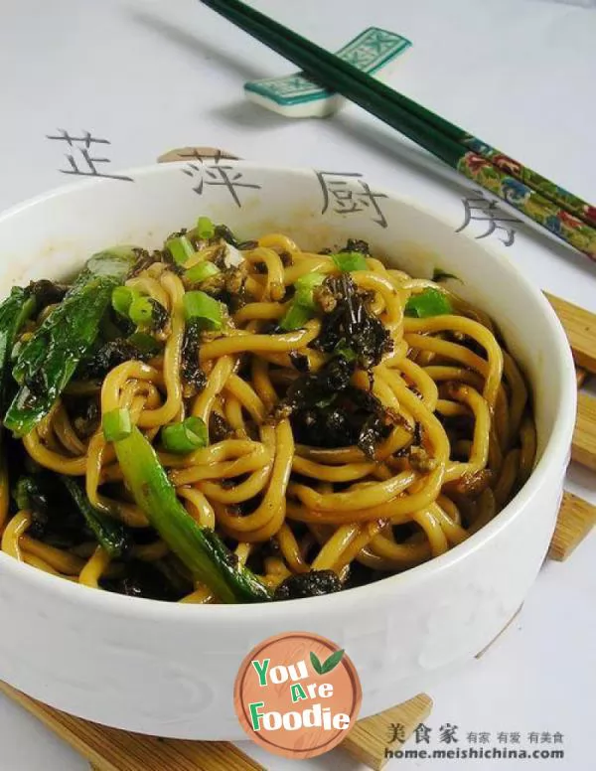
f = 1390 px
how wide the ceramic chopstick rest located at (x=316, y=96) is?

Probably around 2.3 cm.

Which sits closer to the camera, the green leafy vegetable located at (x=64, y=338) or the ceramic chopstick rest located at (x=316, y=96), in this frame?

Pretty sure it's the green leafy vegetable.

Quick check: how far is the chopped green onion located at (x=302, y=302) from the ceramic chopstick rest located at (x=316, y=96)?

Best guess: 23.4 cm.

